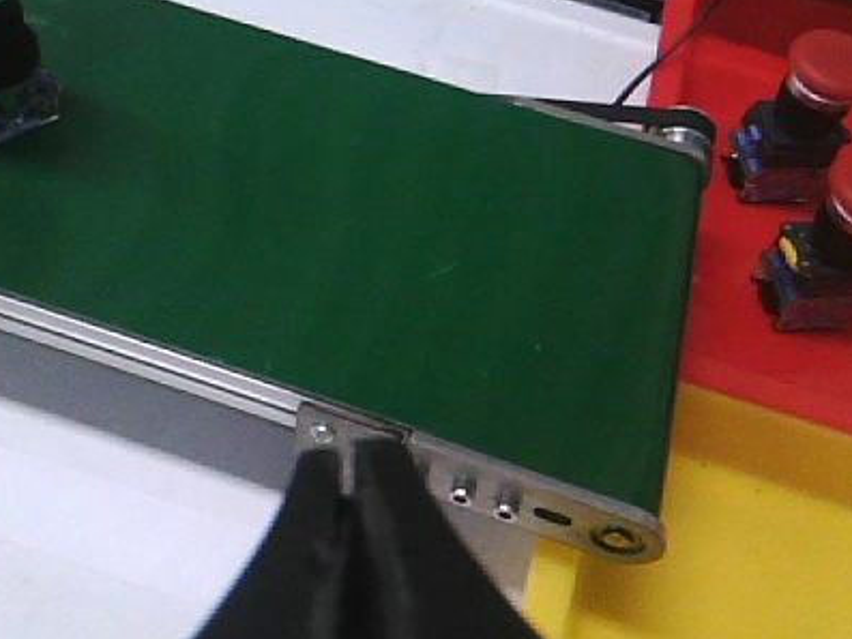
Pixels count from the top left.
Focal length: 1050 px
**how far away is the red tray near x=780, y=374 from the camera in this shot
Give it in millimeters. Answer in a sentence.**
In this image, the depth of the red tray near x=780, y=374 is roughly 424 millimeters.

**Which way to the red tray near x=780, y=374 from the tool tip, left or right? Answer in a sentence.**
For alignment with the red tray near x=780, y=374, the direction of travel is right.

